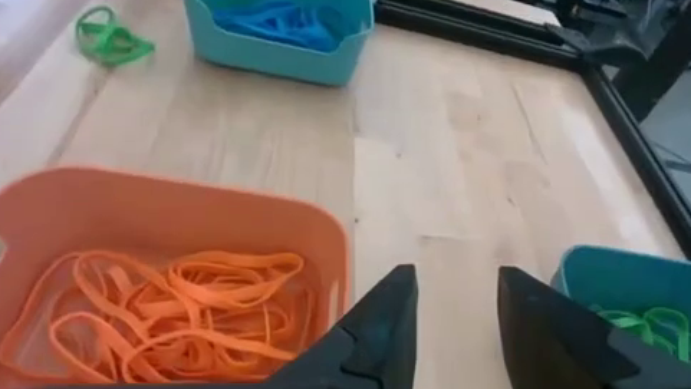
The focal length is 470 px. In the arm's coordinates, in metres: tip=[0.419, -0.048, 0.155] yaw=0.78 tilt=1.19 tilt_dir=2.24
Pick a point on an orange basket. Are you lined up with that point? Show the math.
Orange basket: at (72, 210)
Where the gripper would land if lowered vertically: below the picture
Gap right in the picture ≈ -0.152 m
Gap up in the picture ≈ 0.094 m
Picture right, in the arm's axes = (cos(yaw), sin(yaw)) = (cos(0.78), sin(0.78)) = (0.711, 0.703)
Picture up, in the arm's axes = (-sin(yaw), cos(yaw)) = (-0.703, 0.711)
Move = gap right × picture right + gap up × picture up = -0.152 × (0.711, 0.703) + 0.094 × (-0.703, 0.711) = (-0.174, -0.040) m
Target = tip + move = (0.419, -0.048) + (-0.174, -0.040) = (0.245, -0.088) m
Distance to move = √((-0.174)² + (-0.040)²) = 0.179 m
Lined up (within 0.02 m)? 0.179 ≥ 0.02, so no
